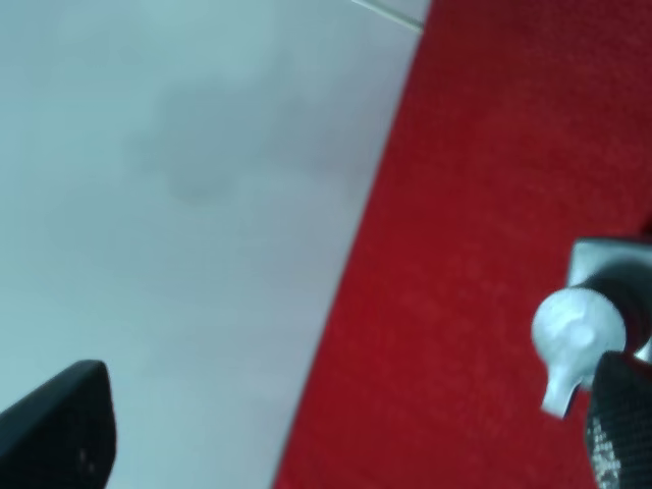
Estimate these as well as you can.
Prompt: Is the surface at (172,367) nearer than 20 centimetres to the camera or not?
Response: No

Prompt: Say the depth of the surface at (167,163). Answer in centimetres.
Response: 33.4 centimetres

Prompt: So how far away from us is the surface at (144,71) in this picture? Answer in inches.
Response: 12.0 inches

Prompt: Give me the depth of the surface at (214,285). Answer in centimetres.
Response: 39.0 centimetres

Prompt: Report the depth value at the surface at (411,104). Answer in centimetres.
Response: 40.3 centimetres

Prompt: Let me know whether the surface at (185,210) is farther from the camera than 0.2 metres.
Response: Yes

